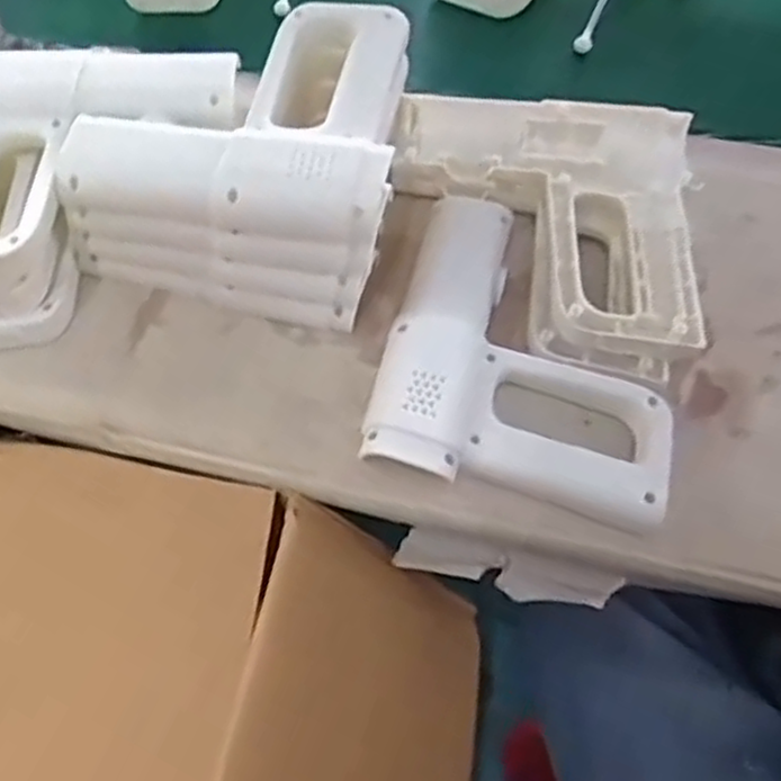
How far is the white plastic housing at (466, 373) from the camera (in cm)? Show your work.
Endpoints: (383, 347), (674, 427)
Real size ≈ 19.9 cm
Size in the image = √((674 - 383)² + (427 - 347)²) = 302 px
Focal length ≈ 830 px
Depth = focal length · real size / size in the image = 830 · 19.9 / 302 = 54.7 cm
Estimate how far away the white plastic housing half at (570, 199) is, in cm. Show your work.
Endpoints: (393, 180), (689, 180)
Real size ≈ 20.3 cm
Size in the image = 689 - 393 = 296 px
Depth = focal length · real size / size in the image = 830 · 20.3 / 296 = 56.9 cm
